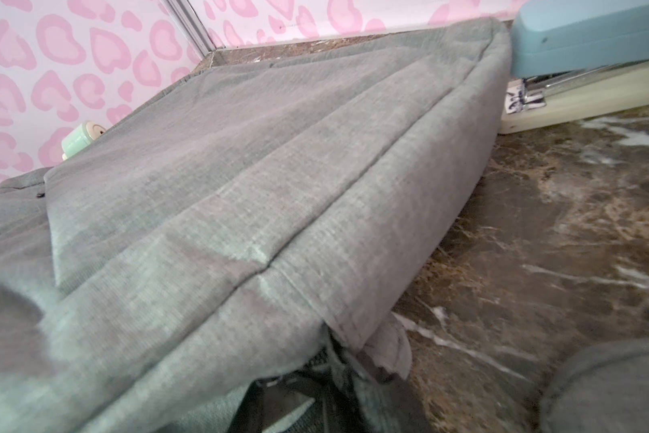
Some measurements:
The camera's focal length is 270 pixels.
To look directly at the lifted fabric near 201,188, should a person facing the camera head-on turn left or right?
right

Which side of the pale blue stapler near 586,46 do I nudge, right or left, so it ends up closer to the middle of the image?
right

